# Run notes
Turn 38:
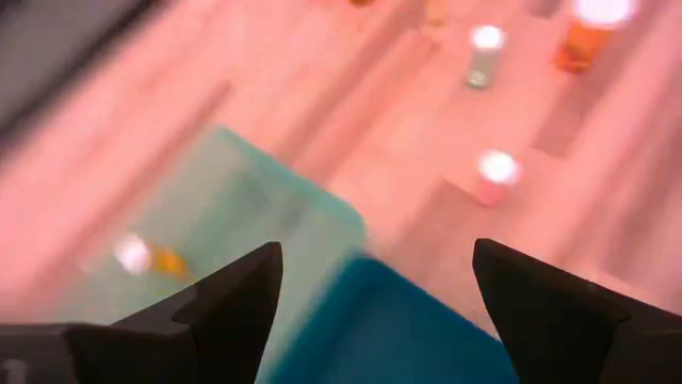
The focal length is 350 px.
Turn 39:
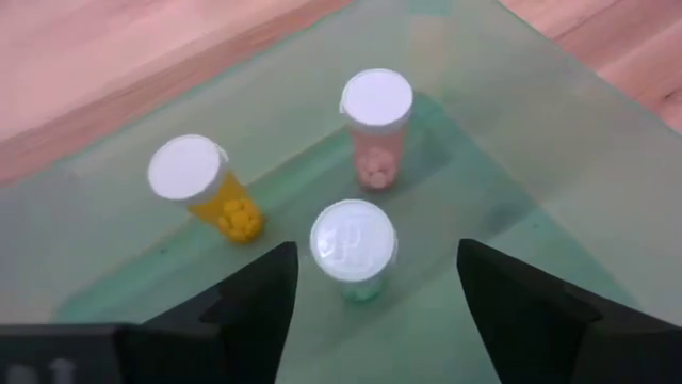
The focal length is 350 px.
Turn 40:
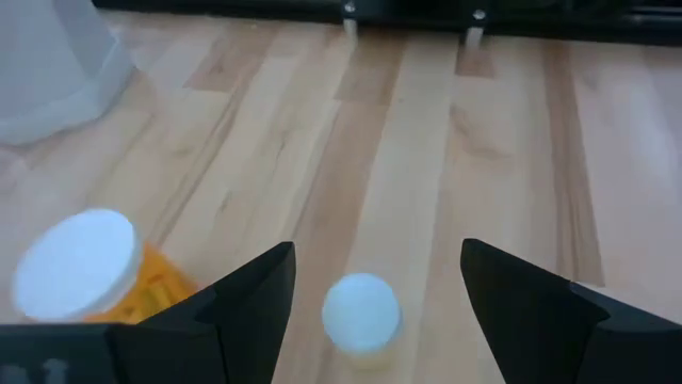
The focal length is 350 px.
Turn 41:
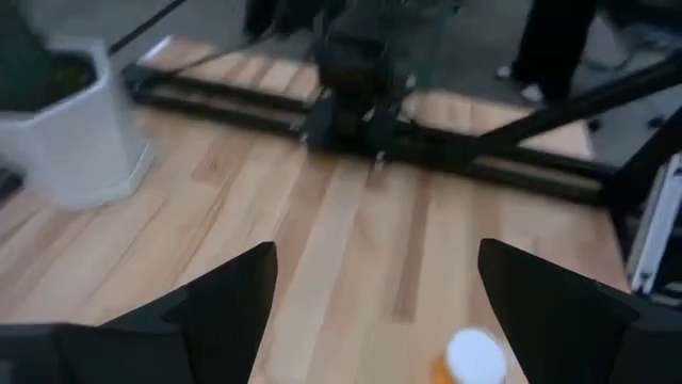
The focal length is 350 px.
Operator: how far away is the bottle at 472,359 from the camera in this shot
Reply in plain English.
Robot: The distance between the lens and the bottle at 472,359 is 262 millimetres.
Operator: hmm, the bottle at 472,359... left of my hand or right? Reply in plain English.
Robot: For alignment with the bottle at 472,359, the direction of travel is right.
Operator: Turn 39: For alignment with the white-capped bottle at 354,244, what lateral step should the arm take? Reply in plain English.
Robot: In the left-right direction, the white-capped bottle at 354,244 is displaced from the claw by 7 millimetres to the left.
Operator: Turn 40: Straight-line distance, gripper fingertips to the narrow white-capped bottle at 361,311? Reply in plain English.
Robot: The separation between the fingertips and the narrow white-capped bottle at 361,311 measures 22 millimetres.
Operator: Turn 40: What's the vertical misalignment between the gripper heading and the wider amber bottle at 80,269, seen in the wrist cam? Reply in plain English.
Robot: In the gripper's own frame, the wider amber bottle at 80,269's up/down displacement from the approach line is 16 millimetres down.
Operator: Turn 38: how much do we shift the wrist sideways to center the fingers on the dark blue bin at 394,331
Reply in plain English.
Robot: The lateral shift required before the jaws line up with the dark blue bin at 394,331 is 33 millimetres to the right.
